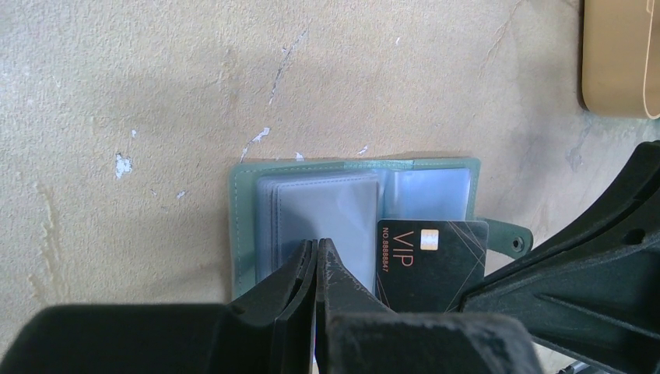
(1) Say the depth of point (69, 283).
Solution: Maybe 12.0 cm.
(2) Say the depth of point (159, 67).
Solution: Maybe 12.1 cm.
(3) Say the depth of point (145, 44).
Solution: Maybe 11.7 cm.
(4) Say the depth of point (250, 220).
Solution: Maybe 14.6 cm.
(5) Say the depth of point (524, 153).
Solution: Maybe 25.3 cm.
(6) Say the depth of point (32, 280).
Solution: Maybe 11.4 cm.
